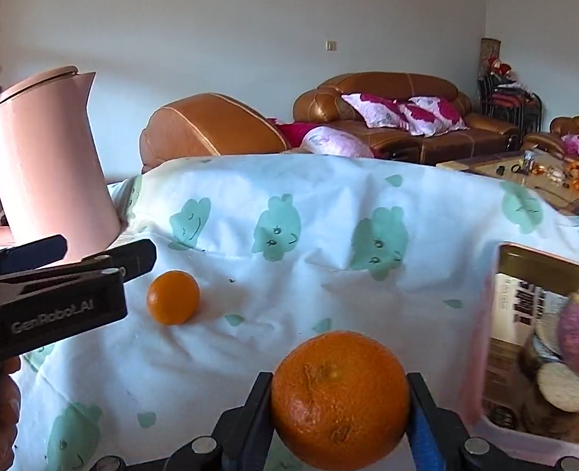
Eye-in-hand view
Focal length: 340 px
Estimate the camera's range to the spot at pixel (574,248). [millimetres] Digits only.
187
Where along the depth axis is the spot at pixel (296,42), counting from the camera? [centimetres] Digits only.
238
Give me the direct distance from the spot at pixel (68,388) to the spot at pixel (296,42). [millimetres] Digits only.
2759
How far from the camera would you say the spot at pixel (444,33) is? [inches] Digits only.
119
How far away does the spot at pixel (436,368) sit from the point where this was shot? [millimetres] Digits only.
165
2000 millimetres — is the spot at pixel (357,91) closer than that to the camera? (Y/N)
N
